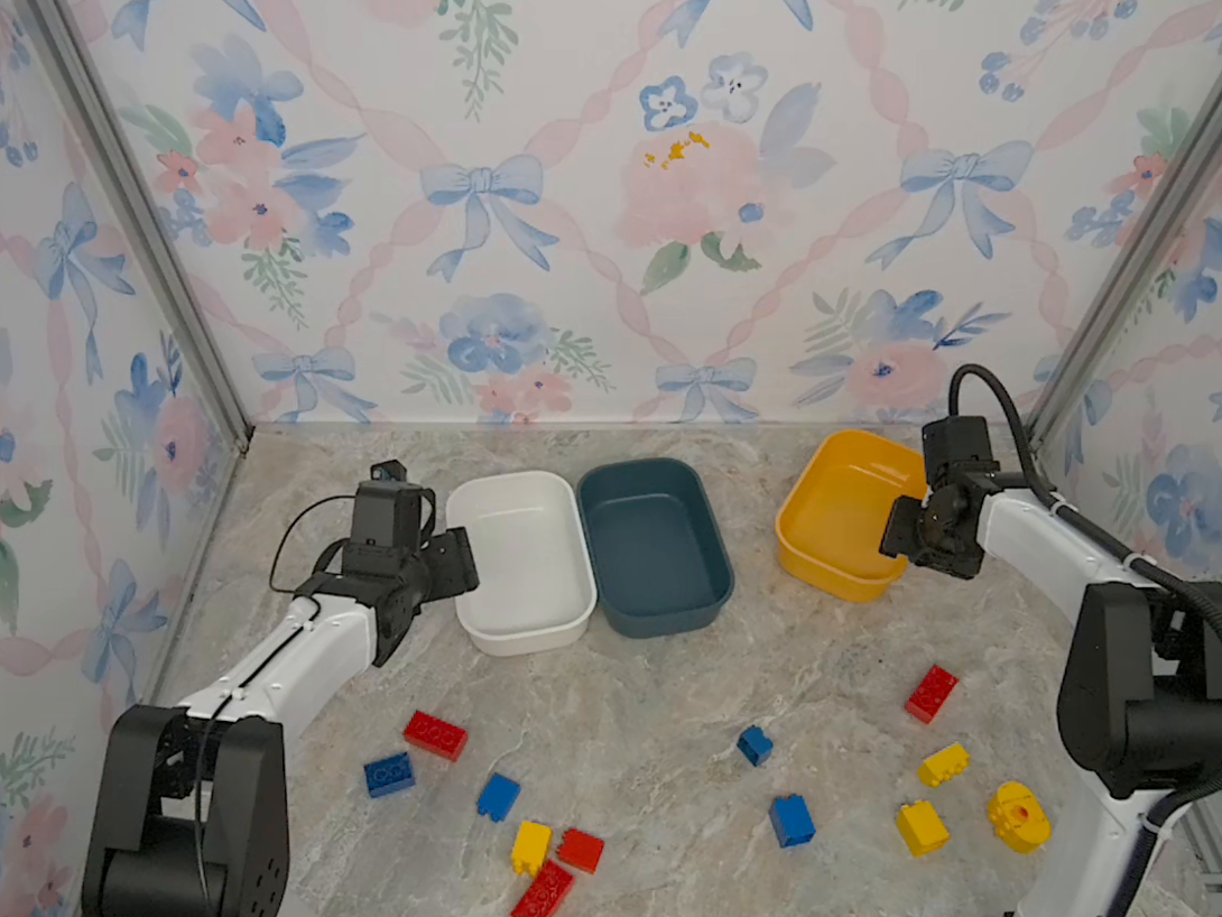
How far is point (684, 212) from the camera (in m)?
1.010
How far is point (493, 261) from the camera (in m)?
1.062
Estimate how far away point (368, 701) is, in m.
0.962
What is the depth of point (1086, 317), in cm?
111.0
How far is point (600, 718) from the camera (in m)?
0.949
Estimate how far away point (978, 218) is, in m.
1.011
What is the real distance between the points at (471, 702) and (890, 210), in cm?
76.5
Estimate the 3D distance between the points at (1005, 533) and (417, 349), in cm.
78.4
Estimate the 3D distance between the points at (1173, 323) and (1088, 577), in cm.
58.7
